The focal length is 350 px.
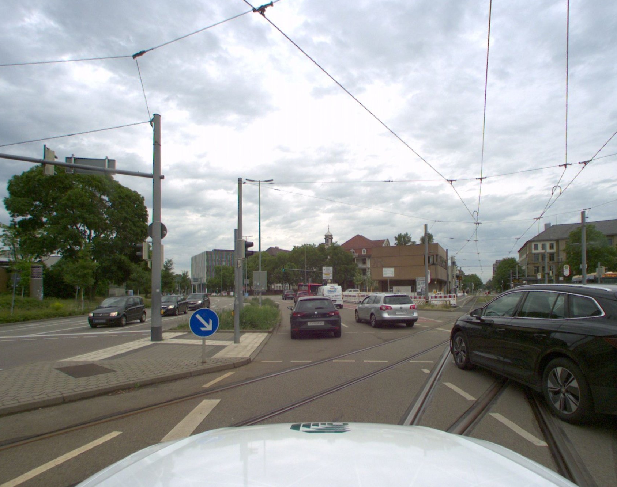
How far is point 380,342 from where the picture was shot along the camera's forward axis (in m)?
10.4

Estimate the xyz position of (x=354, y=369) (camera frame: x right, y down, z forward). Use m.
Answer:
(0.91, 2.45, 6.74)

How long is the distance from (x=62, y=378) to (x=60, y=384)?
1.82ft

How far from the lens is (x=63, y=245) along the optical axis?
4436 cm

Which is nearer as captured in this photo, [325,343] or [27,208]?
[325,343]

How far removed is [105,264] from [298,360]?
1815 inches

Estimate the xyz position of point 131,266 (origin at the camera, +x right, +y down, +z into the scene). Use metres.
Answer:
(-24.10, 3.25, 48.73)

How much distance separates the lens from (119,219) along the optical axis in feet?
160

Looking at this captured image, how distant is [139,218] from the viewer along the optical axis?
50961 millimetres

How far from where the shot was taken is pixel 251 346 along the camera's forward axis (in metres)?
10.3

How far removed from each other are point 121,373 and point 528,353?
660cm

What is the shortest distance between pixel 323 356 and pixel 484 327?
3897mm

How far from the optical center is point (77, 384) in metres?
5.39

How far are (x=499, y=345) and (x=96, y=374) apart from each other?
22.5 ft

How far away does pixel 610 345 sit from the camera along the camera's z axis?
132 inches

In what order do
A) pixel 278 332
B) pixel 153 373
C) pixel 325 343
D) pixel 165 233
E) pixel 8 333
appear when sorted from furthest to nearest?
pixel 8 333 → pixel 278 332 → pixel 165 233 → pixel 325 343 → pixel 153 373

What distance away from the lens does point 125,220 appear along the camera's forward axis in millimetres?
48496

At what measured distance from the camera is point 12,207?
4813 cm

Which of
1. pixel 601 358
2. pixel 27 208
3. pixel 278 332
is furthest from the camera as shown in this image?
pixel 27 208

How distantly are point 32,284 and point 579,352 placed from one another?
4029 cm

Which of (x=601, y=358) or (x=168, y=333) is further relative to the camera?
(x=168, y=333)

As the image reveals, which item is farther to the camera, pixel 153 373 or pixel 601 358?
pixel 153 373

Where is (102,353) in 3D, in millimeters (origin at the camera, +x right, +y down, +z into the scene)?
(-5364, 2832, 9039)
